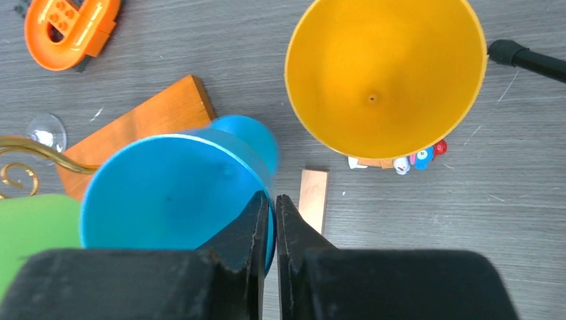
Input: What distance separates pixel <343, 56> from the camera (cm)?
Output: Around 19.3 cm.
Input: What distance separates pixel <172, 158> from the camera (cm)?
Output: Around 16.9 cm.
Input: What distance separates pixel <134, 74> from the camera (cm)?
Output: Around 36.5 cm.
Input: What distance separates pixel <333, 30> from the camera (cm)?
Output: Around 16.7 cm.
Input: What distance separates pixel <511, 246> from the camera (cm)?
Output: Around 27.2 cm.
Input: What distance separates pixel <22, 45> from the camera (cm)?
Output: Around 40.8 cm.
